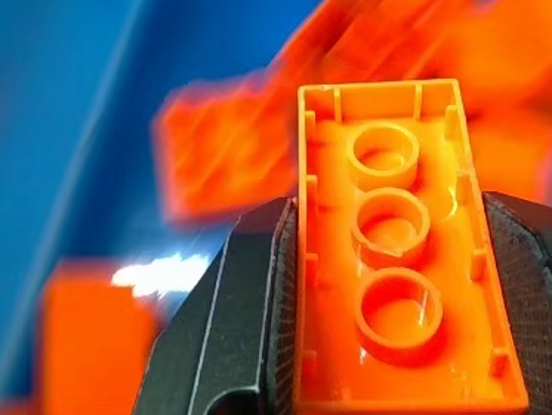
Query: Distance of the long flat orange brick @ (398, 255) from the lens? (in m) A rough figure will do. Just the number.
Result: 0.09
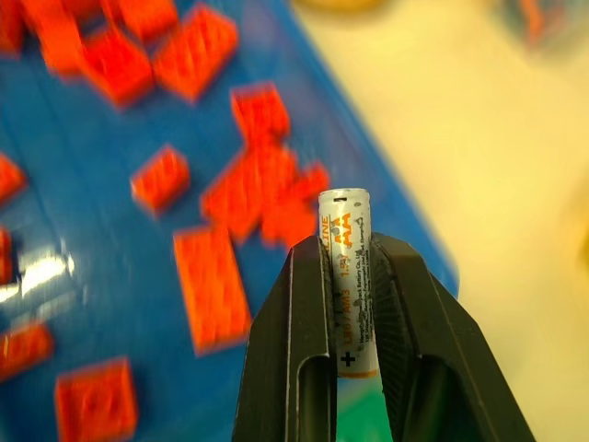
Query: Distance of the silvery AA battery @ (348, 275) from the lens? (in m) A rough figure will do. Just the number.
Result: 0.09
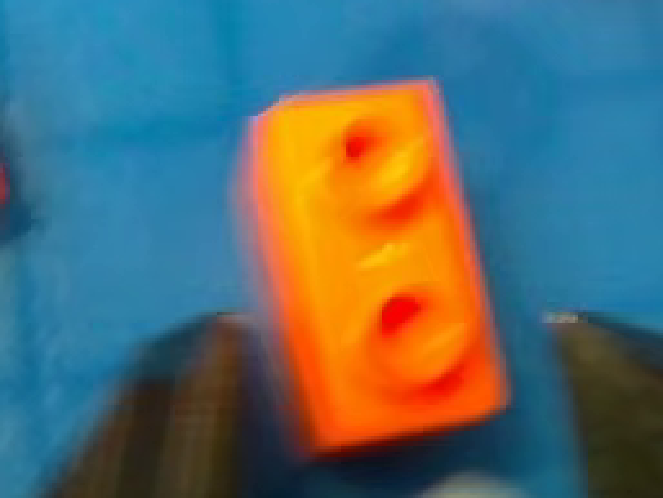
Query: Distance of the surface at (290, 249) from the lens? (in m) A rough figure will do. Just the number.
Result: 0.10
